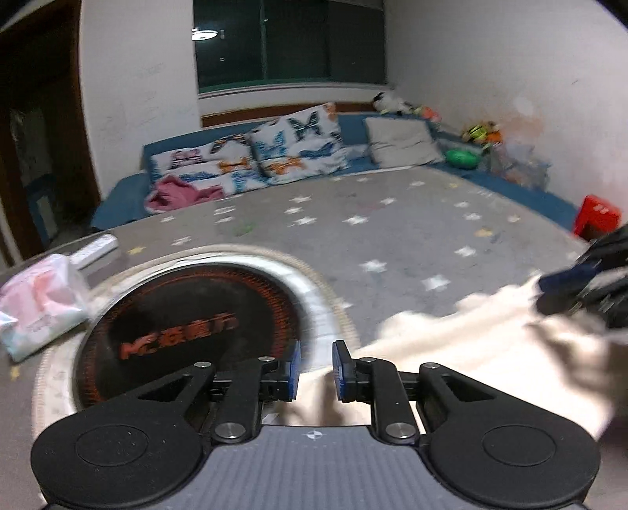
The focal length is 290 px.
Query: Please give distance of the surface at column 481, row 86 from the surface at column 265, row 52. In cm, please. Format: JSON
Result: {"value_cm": 188}
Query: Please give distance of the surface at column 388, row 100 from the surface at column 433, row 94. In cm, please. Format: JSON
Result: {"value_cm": 58}
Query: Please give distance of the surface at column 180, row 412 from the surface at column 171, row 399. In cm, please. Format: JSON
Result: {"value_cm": 2}
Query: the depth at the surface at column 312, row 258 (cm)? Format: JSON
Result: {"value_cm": 32}
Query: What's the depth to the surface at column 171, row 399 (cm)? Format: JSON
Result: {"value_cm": 8}
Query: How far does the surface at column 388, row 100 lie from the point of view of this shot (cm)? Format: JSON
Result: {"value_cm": 202}
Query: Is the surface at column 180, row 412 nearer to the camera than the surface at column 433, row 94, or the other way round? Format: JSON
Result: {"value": "surface at column 180, row 412"}
